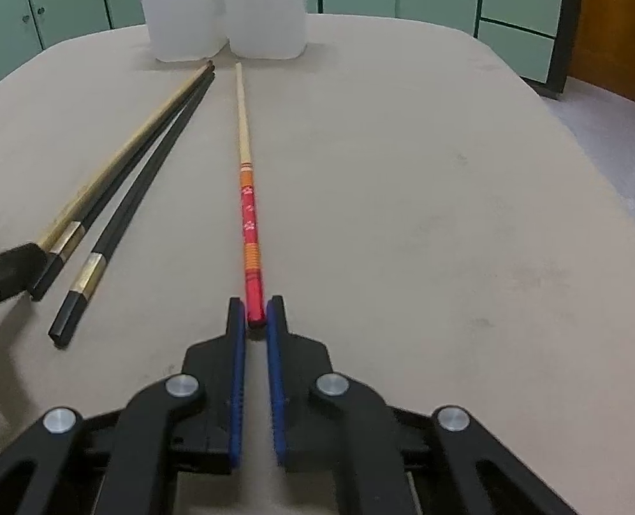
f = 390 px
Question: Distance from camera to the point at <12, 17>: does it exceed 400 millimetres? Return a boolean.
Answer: True

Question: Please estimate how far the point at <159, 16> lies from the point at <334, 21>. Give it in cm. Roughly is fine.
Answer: The distance is about 20 centimetres.

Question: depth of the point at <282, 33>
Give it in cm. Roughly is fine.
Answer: Close to 28 centimetres.

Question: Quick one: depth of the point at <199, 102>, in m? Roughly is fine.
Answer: Around 0.24 metres.

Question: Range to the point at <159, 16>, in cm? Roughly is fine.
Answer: Depth: 27 centimetres.

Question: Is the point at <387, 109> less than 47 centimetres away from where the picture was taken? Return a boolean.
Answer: True

